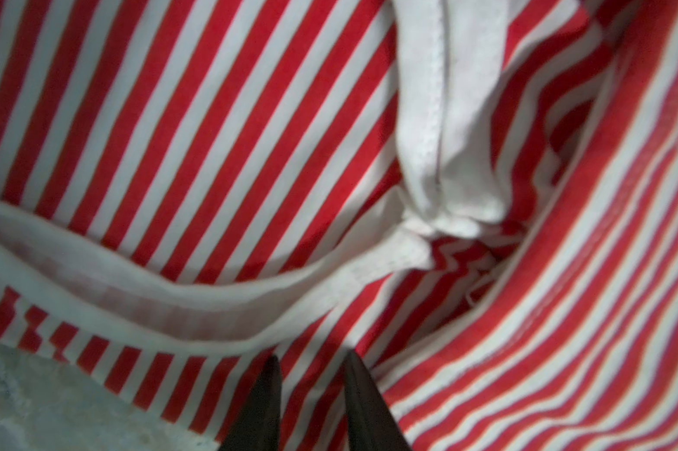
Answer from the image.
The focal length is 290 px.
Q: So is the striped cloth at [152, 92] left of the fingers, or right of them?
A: left
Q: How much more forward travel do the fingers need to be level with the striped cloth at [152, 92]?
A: about 0.7 in
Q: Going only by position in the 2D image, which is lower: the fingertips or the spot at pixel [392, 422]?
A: the spot at pixel [392, 422]
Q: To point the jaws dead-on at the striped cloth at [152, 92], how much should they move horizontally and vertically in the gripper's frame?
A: 1.6 in left; 3.1 in up
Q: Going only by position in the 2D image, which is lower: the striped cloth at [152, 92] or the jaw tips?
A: the jaw tips
